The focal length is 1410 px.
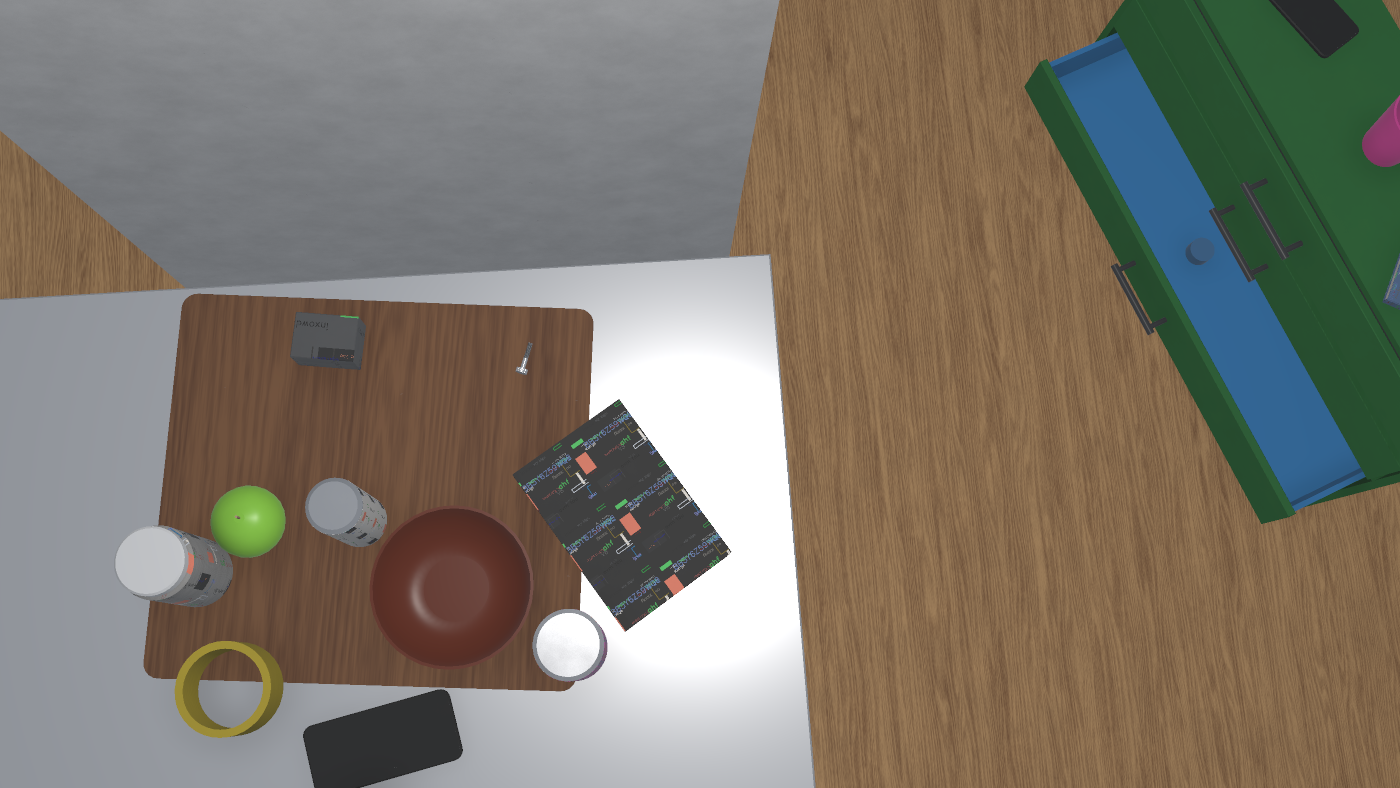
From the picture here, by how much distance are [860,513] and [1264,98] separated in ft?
2.880

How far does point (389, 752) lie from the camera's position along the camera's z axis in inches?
54.61

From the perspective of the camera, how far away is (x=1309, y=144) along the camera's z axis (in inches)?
73.83

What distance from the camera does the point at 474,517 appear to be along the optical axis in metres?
1.415

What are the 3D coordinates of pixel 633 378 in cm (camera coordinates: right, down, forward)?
(-6.9, -1.6, 147.9)

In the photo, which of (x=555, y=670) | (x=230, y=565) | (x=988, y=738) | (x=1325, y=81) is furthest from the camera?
(x=988, y=738)

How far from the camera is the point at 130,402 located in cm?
145.4

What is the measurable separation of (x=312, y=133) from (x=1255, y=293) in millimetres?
1416

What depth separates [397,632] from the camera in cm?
139.3

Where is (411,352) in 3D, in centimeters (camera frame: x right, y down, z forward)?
(-30.1, -4.3, 147.5)

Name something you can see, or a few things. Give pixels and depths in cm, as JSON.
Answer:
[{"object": "jar", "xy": [172, 566], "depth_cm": 127.5}]

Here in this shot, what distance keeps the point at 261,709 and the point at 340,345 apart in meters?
0.364

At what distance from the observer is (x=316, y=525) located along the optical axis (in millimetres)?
1304

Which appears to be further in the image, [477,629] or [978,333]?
[978,333]

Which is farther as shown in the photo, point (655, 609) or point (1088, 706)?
point (1088, 706)

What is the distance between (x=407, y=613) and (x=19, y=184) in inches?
55.20

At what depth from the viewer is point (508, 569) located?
1423 mm

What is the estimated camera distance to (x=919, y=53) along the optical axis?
2.479 meters
